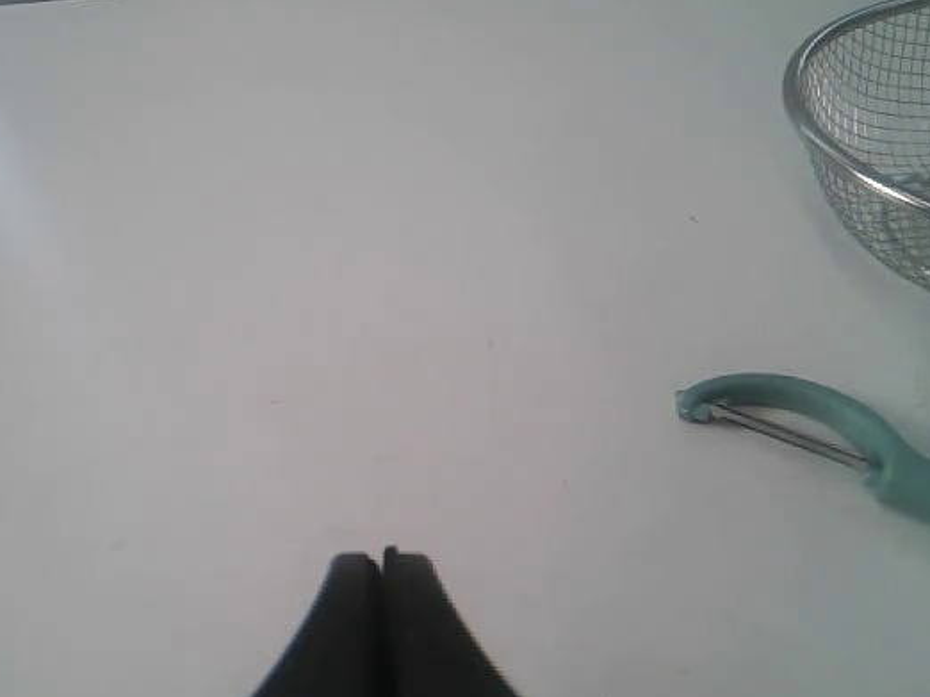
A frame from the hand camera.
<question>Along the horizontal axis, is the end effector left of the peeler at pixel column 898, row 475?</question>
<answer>Yes</answer>
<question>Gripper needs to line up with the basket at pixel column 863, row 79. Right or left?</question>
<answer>right</answer>
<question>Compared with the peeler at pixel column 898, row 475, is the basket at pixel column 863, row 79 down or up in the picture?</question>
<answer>up</answer>
